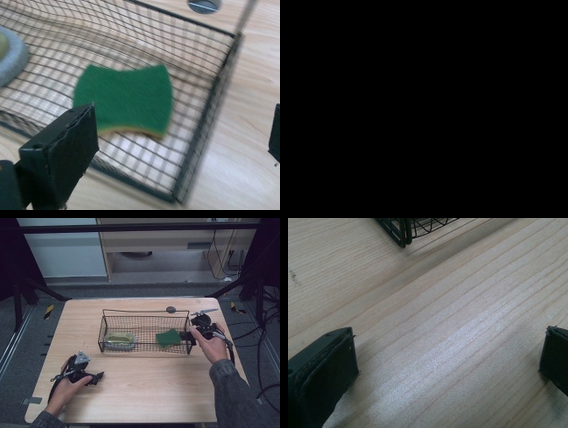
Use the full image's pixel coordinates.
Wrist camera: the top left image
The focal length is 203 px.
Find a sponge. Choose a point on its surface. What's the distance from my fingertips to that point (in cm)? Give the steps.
Where the fingertips would meet: at (182, 111), depth ≈ 11.2 cm
Sponge: at (125, 99), depth ≈ 20.3 cm
Forward = object depth - fingertip depth = 20.3 - 11.2 = 9.1 cm
Right of the fingertips ≈ -4.9 cm
Down from the fingertips ≈ -0.6 cm
Total distance = sqrt(forward^2 + right^2 + down^2) = sqrt(9.1^2 + (-4.9)^2 + (-0.6)^2) = 10.4 cm
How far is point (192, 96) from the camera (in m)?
0.232
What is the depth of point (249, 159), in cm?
20.3
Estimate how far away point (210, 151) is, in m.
0.207
